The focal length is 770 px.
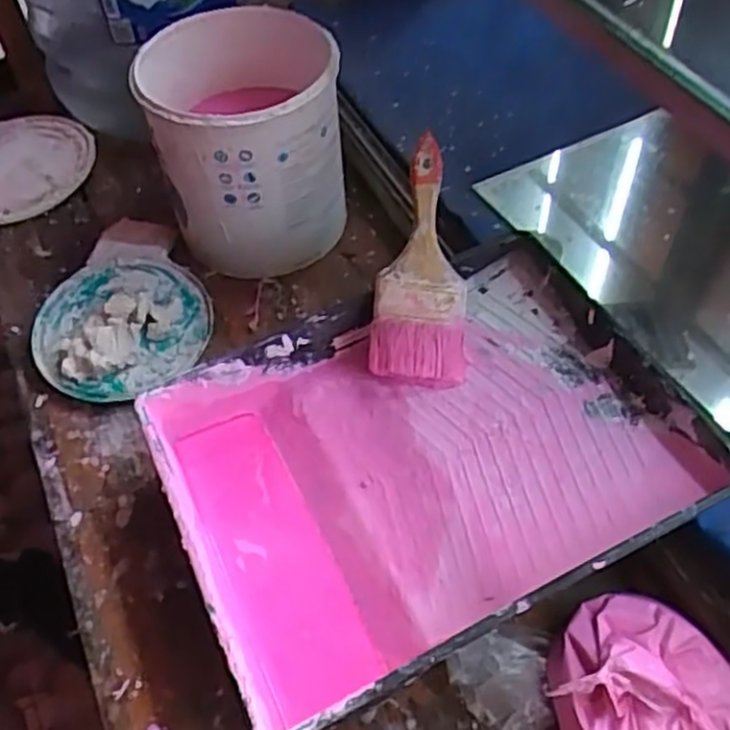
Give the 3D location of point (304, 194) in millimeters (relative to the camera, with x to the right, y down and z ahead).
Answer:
(-54, -154, 694)

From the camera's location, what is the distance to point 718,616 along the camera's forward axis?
0.50 meters

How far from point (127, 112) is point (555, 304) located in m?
0.55

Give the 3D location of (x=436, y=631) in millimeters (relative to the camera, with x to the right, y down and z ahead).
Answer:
(46, 170, 490)

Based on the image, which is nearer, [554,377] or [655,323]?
[554,377]

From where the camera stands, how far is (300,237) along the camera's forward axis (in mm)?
743

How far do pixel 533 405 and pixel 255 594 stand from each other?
24.9 centimetres

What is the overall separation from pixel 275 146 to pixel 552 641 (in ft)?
1.45

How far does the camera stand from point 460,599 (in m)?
0.50

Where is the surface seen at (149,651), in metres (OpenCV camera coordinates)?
(-0.152, 0.202, 0.540)

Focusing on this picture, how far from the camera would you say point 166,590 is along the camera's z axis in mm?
571

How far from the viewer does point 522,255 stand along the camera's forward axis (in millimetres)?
652

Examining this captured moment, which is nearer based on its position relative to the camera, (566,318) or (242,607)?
(242,607)

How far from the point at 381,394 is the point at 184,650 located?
0.781 feet

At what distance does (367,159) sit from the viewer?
0.80m

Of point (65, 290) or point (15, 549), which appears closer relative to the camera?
point (65, 290)

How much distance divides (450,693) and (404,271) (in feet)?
1.02

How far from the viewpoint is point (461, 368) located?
23.89 inches

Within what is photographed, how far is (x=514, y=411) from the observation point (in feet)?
1.91

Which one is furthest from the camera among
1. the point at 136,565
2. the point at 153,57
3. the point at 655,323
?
the point at 655,323

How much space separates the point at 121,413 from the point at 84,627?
183mm

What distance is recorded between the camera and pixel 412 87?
908 mm

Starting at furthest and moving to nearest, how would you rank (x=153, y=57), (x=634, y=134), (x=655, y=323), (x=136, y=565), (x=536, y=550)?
(x=634, y=134) → (x=655, y=323) → (x=153, y=57) → (x=136, y=565) → (x=536, y=550)
